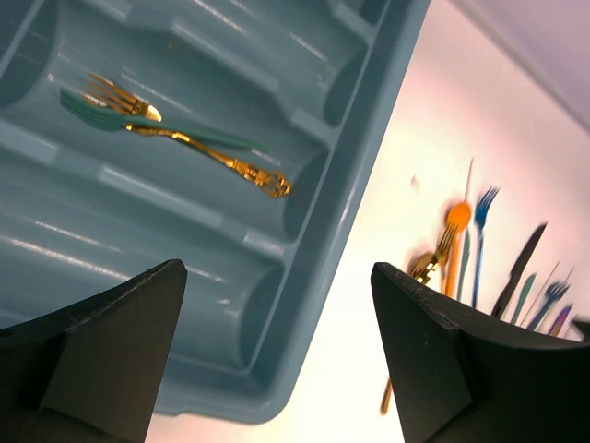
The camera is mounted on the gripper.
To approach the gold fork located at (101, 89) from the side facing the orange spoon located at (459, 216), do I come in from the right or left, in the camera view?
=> Right
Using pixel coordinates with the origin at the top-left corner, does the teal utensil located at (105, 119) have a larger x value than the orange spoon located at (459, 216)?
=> No
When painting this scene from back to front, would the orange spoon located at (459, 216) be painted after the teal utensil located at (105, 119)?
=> No
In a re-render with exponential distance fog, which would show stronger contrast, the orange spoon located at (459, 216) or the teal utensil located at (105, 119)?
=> The teal utensil
